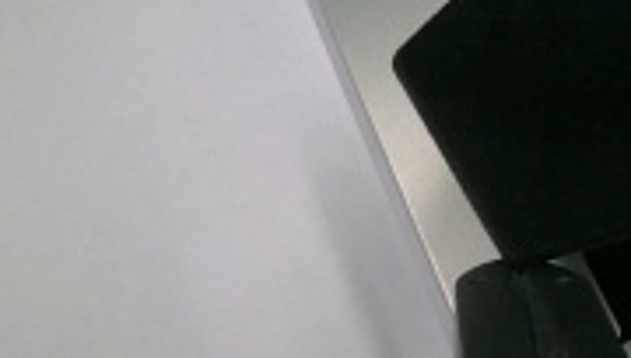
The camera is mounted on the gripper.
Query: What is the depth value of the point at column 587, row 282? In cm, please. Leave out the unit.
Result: 10.5
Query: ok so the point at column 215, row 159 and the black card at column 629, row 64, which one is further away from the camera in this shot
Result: point at column 215, row 159
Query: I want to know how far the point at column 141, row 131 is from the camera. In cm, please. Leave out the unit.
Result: 19.4
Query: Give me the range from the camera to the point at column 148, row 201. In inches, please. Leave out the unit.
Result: 7.3
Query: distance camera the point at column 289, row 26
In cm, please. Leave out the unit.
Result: 19.6
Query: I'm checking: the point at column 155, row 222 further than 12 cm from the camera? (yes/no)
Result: Yes
